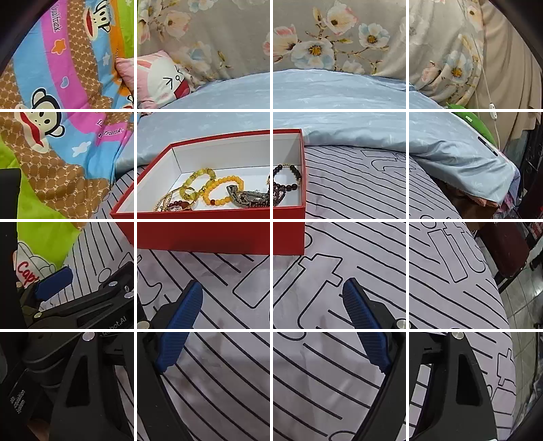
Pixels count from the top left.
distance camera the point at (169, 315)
~0.081 m
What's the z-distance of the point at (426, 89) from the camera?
~0.717 m
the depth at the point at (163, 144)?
~0.398 m
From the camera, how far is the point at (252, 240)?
~0.204 m
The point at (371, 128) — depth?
~0.361 m
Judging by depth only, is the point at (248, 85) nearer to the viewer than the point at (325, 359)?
no
